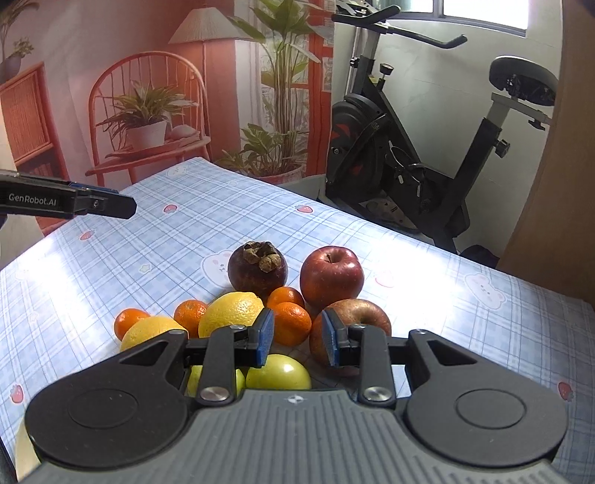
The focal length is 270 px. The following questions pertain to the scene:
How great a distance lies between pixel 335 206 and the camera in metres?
1.32

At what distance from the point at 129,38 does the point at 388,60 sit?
1117 millimetres

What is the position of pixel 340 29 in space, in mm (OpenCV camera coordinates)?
(229, -1100, 1077)

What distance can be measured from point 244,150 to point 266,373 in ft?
3.11

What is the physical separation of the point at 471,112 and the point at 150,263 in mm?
1182

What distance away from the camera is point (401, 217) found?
1151 millimetres

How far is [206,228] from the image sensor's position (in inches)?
15.55

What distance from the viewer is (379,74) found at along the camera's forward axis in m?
0.94

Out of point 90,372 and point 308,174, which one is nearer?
point 90,372

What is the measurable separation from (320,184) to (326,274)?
3.515 ft

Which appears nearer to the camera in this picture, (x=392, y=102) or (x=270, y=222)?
(x=270, y=222)

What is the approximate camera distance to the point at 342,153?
3.898 ft

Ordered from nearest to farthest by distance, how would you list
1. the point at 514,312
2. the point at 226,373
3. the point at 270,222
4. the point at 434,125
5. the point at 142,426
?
1. the point at 142,426
2. the point at 226,373
3. the point at 514,312
4. the point at 270,222
5. the point at 434,125

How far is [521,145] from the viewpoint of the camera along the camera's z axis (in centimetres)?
72.2

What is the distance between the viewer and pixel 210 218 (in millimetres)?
417

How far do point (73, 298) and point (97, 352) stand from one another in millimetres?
110

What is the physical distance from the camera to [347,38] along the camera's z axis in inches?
44.53

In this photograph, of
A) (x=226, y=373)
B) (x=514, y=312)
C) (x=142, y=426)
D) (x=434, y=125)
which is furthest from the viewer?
(x=434, y=125)

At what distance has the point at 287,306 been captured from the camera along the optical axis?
0.22 metres

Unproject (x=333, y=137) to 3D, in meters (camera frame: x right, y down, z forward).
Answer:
(0.177, -0.510, 1.214)

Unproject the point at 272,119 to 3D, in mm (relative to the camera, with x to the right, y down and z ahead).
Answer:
(-86, -482, 974)

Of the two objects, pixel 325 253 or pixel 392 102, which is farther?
pixel 392 102

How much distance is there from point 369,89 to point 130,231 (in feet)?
3.26
